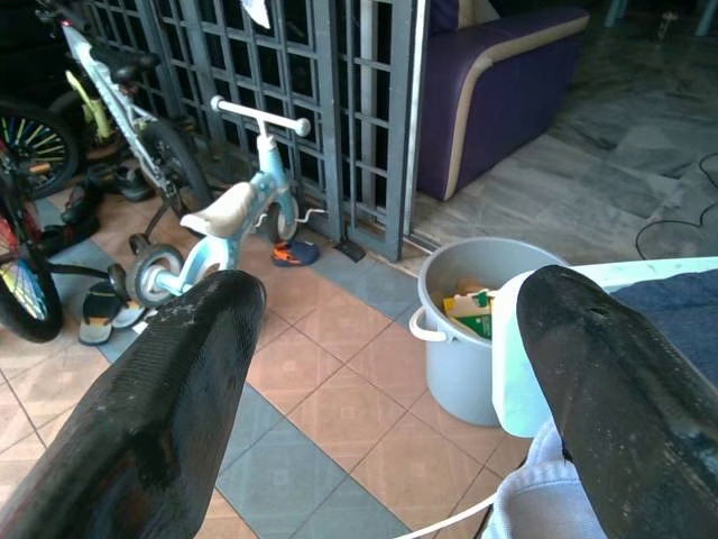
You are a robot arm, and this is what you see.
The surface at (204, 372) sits 7 centimetres from the camera.
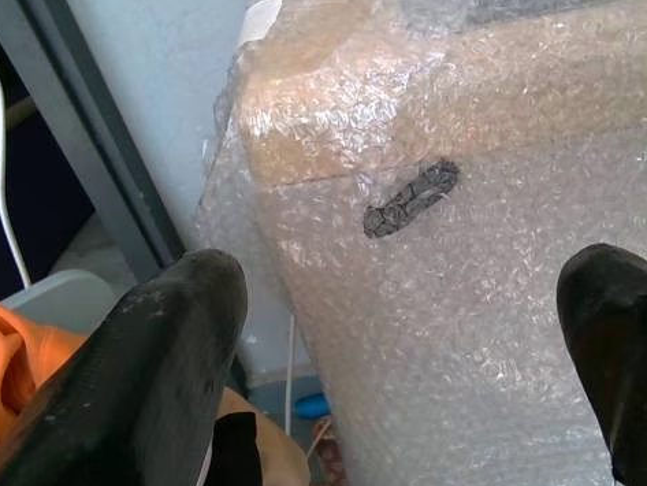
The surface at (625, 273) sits 8 centimetres from the camera.
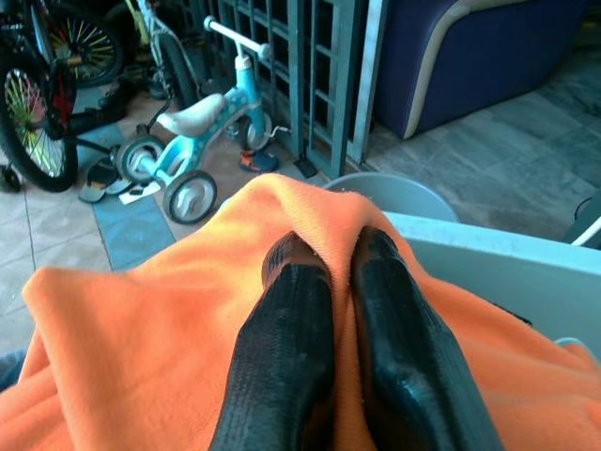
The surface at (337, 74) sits 101 centimetres from the camera.
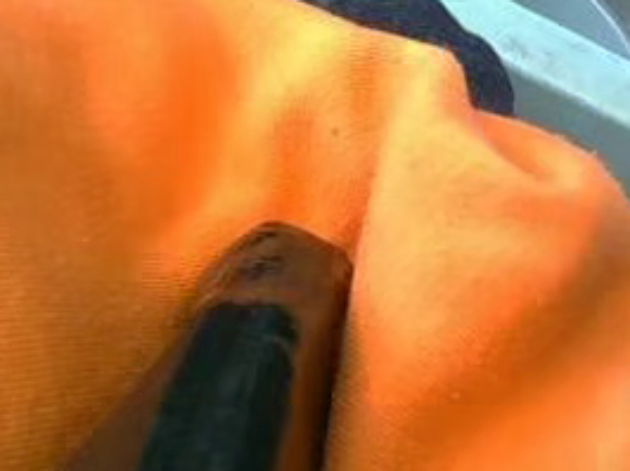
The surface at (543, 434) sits 8 centimetres from the camera.
